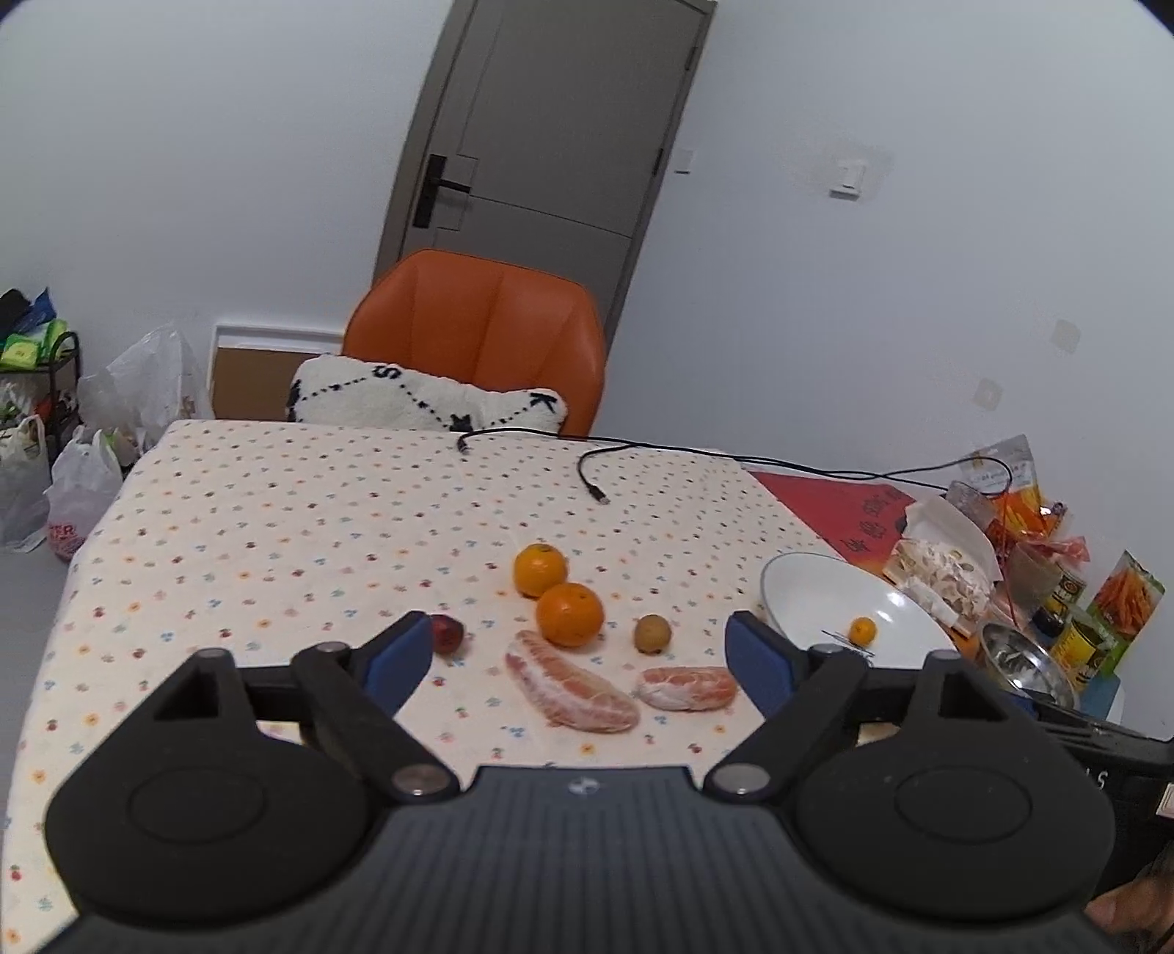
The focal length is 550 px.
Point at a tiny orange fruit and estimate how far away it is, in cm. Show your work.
Position in the image: (569, 614)
Edges: (545, 591), (592, 638)
Span in pixels = √((592 - 545)² + (638 - 591)²) = 66 px
Physical span ≈ 4.2 cm
Depth = focal length × physical span / span in pixels = 550 × 4.2 / 66 = 35.0 cm
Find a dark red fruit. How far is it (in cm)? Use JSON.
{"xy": [446, 630], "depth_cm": 30.1}
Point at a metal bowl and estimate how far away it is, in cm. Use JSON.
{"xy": [1012, 660], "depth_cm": 43.1}
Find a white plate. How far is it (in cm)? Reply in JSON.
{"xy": [813, 594], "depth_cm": 46.2}
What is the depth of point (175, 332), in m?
1.185
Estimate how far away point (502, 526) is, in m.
0.458
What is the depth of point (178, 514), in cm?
33.0
